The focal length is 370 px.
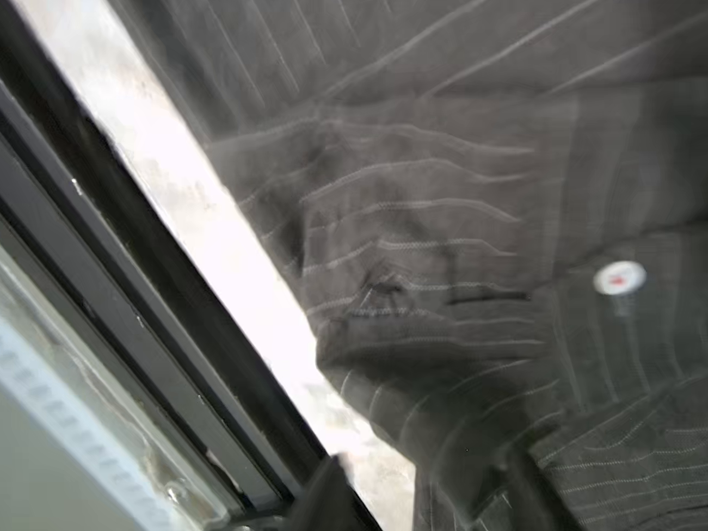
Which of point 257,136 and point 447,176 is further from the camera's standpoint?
point 257,136

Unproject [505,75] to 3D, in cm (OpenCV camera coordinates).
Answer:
(4.3, -5.0, 9.7)

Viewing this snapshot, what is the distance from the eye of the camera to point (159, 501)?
0.255 m

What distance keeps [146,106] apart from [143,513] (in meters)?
0.241

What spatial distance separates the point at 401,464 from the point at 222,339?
0.109m

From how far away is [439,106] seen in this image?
0.349 ft

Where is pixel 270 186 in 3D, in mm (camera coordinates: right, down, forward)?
(-29, -28, 145)

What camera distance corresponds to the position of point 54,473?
272 mm

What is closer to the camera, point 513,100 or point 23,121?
point 513,100

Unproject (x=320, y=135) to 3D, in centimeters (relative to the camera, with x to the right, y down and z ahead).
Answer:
(-1.0, -4.1, 12.9)

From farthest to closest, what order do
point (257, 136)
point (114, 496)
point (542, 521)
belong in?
point (114, 496) → point (257, 136) → point (542, 521)

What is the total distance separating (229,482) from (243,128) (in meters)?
0.193

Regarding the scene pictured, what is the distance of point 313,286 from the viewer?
149mm

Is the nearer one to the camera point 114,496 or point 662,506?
point 662,506

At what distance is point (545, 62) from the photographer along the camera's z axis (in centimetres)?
9.2

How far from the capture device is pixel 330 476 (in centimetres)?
9.8

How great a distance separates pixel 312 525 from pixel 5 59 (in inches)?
7.40

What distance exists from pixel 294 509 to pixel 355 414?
0.114 metres

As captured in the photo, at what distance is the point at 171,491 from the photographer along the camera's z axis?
0.247 m

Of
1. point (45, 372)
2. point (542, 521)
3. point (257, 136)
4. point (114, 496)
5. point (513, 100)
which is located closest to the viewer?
point (542, 521)

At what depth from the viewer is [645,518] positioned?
0.157 metres

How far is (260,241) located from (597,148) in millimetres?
127

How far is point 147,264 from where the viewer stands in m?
0.182
